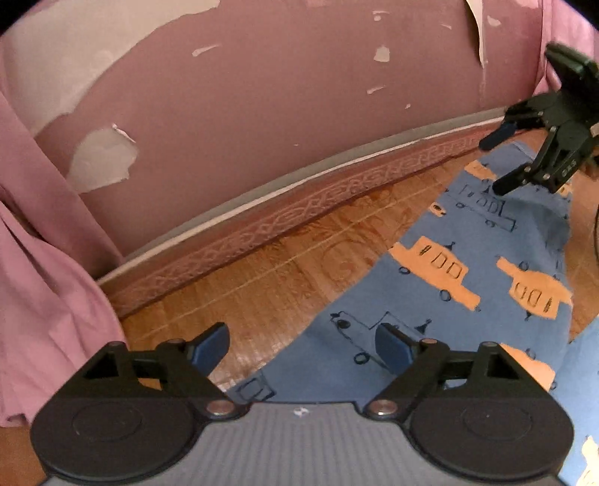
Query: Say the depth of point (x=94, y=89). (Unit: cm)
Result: 18.1 centimetres
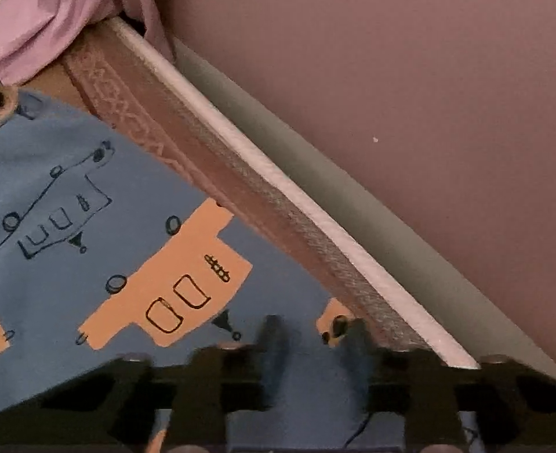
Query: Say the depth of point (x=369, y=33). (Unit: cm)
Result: 17.0 centimetres
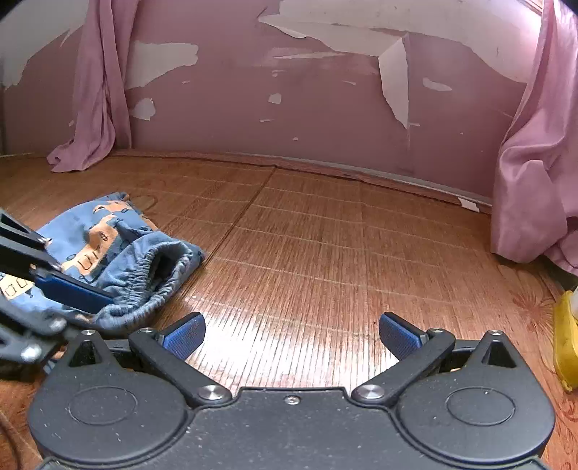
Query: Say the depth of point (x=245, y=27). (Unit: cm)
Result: 41.5 centimetres
